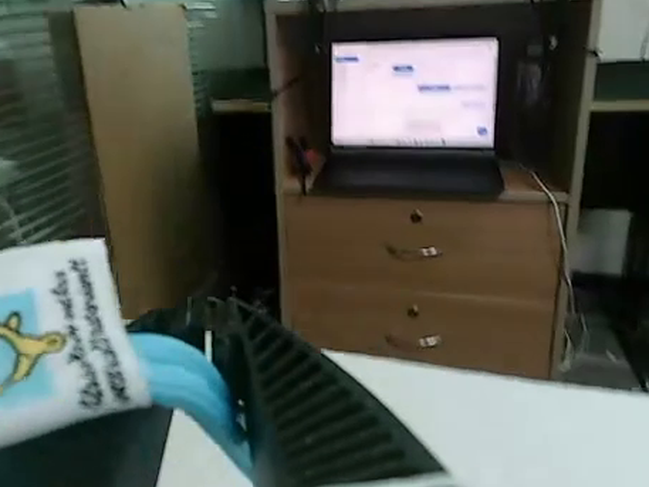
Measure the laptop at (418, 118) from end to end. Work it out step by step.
True span: about 34.2 cm
Opposite edges: (331, 118), (494, 118)
Apparent span = 494 - 331 = 163 px
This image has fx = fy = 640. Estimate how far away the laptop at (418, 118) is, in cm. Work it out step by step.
Depth = focal length * true span / apparent span = 640 * 34.2 / 163 = 134.3 cm
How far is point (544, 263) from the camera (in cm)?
121.6
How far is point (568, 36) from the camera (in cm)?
115.5
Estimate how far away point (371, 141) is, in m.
1.423
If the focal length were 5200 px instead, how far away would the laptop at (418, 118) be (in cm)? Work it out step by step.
Depth = focal length * true span / apparent span = 5200 * 34.2 / 163 = 1091.0 cm
